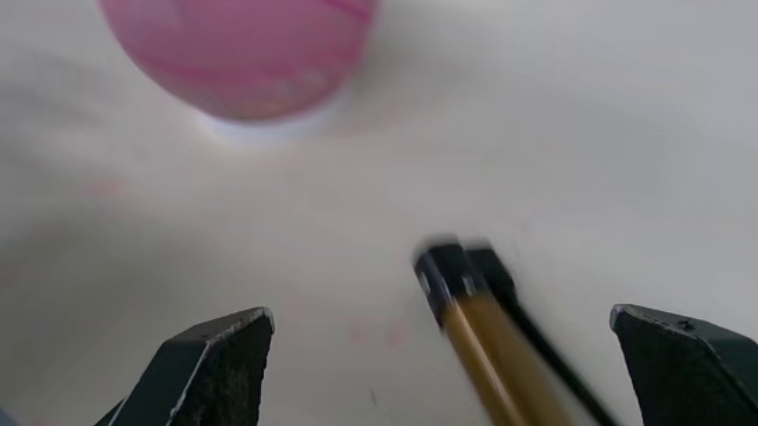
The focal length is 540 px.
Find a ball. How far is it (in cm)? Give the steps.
Location: (253, 40)
Opposite edges: (118, 40), (365, 40)
Size in pixels = 365 − 118 = 247 px
Actual size ≈ 14.4 cm
Distance from the camera = focal length × actual size ÷ size in pixels = 540 × 14.4 ÷ 247 = 31.5 cm
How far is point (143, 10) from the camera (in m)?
0.294
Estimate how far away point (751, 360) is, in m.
0.070
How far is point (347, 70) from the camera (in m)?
0.344
